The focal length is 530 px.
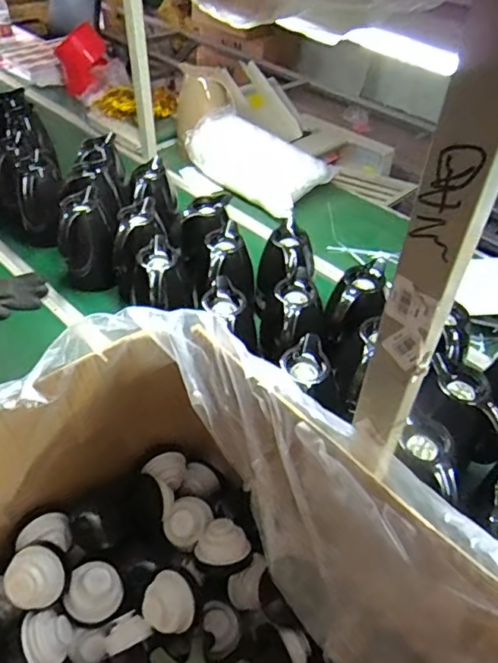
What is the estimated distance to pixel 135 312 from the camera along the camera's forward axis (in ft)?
1.925

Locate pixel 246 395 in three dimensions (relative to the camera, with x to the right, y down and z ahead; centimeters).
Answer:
(-0.3, 6.8, 55.7)

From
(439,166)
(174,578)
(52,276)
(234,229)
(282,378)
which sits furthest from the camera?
(52,276)

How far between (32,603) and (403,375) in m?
0.508

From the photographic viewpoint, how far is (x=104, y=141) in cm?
135.1

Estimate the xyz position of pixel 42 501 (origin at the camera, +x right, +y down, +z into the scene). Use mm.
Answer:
(-269, 221, 683)

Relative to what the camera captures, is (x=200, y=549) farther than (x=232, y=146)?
No

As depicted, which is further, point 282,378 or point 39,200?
point 39,200

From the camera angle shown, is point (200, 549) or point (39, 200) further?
point (39, 200)

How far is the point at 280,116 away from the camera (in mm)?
2162

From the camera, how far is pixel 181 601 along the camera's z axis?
631 mm

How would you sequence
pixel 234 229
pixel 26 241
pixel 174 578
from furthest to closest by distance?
pixel 26 241 > pixel 234 229 > pixel 174 578

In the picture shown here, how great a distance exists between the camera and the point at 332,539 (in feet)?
1.674

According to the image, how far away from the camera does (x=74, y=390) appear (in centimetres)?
60.4

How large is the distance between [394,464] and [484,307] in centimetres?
80.7

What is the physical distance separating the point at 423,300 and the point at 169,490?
1.608 ft

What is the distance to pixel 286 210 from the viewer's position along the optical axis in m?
1.397

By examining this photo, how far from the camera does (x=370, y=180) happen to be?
1845 millimetres

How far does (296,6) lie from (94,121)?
5.421 feet

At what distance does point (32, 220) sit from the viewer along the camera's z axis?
130.3 centimetres

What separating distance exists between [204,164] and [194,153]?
4.5 cm

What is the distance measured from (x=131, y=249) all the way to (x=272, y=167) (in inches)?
21.65

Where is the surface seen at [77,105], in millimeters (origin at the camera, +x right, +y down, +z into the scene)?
(-662, -874, 2032)
